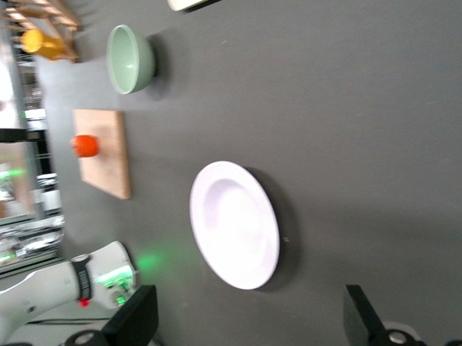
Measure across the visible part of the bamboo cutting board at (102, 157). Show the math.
Actual size ≈ 24.2 cm
Edges: (98, 110), (106, 192)
Apparent size = √((106 − 98)² + (192 − 110)²) = 82 px
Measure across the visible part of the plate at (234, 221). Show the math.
Actual size ≈ 21.5 cm
Edges: (214, 163), (255, 288)
Apparent size = √((255 − 214)² + (288 − 163)²) = 132 px
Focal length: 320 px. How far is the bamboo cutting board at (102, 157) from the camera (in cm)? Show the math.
Depth = focal length × actual size ÷ apparent size = 320 × 24.2 ÷ 82 = 94.4 cm
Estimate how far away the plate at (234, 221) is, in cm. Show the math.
Depth = focal length × actual size ÷ apparent size = 320 × 21.5 ÷ 132 = 52.1 cm
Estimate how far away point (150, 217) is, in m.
0.810
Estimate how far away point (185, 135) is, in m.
0.638
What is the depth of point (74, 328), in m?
0.935
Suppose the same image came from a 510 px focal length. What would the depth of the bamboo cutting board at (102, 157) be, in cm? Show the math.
Depth = focal length × actual size ÷ apparent size = 510 × 24.2 ÷ 82 = 150.5 cm
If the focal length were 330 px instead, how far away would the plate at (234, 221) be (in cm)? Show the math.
Depth = focal length × actual size ÷ apparent size = 330 × 21.5 ÷ 132 = 53.8 cm
